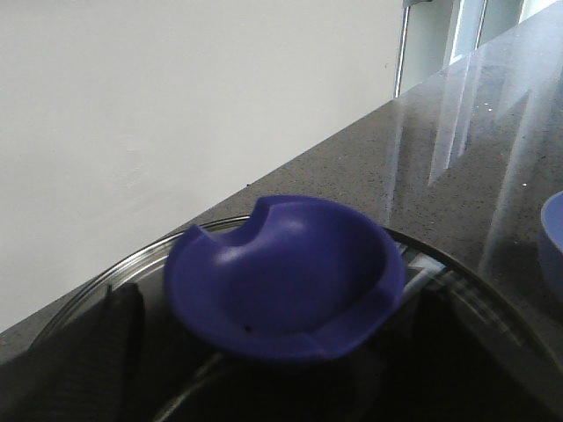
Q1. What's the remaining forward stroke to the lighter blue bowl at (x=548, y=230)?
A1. About 18.5 centimeters.

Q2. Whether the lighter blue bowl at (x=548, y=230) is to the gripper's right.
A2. Yes.

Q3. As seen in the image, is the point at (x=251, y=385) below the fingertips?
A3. Yes.

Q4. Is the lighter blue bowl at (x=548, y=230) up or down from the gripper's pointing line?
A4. Down.

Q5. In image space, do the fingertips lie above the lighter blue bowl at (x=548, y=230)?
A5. No.

